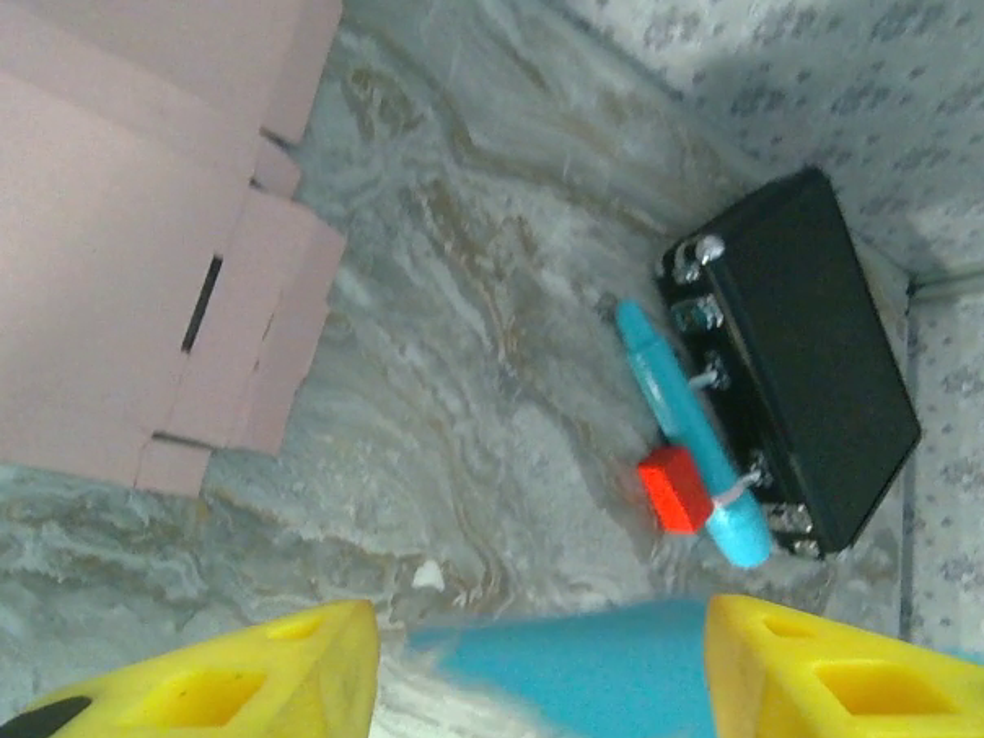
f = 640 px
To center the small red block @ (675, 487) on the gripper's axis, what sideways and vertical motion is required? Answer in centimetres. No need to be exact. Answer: Go 10 centimetres right and 20 centimetres down.
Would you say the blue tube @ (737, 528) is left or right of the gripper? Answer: Pretty sure it's right.
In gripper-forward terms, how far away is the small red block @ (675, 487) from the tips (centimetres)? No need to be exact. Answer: About 33 centimetres along the axis.
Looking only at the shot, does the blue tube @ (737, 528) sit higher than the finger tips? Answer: Yes.
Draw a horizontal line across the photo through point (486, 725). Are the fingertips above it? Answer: Yes.
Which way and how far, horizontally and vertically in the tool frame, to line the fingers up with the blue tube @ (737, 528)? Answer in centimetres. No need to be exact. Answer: Go 16 centimetres right and 24 centimetres down.
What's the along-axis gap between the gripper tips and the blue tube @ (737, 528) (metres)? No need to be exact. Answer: About 0.34 metres.
